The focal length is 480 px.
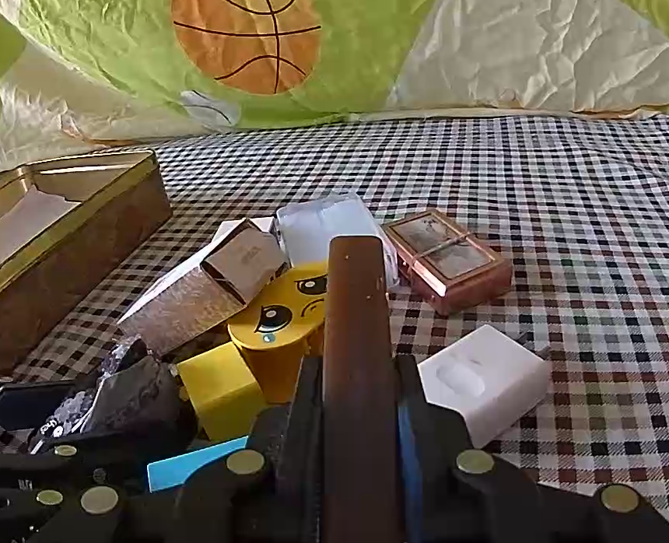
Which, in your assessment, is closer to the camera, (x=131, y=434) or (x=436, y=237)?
(x=131, y=434)

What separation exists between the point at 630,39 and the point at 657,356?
14.40 inches

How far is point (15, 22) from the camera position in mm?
448

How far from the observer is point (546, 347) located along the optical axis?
0.193 m

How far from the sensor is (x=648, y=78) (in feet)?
1.258

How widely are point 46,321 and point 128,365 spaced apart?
13.0cm

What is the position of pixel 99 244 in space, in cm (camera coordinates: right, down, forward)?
(-15.4, -1.6, 28.6)

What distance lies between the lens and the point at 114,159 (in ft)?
1.193

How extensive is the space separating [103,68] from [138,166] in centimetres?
26.5

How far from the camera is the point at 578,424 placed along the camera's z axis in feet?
0.512

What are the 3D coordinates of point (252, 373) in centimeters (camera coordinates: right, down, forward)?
(-3.1, 3.9, 17.9)

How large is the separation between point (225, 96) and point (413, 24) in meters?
0.209

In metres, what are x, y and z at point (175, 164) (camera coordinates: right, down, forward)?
(-0.165, -0.108, 0.466)

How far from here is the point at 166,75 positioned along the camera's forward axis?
1.538 feet

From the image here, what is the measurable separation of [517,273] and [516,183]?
0.398 ft

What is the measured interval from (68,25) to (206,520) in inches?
22.60

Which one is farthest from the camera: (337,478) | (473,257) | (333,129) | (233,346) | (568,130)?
(333,129)

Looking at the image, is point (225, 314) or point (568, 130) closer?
point (225, 314)

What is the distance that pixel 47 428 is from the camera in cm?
14.4

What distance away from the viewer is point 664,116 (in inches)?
15.55

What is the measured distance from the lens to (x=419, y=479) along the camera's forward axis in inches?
3.02

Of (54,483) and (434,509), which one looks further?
(54,483)

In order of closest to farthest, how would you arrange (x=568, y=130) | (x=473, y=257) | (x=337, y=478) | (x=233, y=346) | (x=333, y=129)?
(x=337, y=478) → (x=233, y=346) → (x=473, y=257) → (x=568, y=130) → (x=333, y=129)
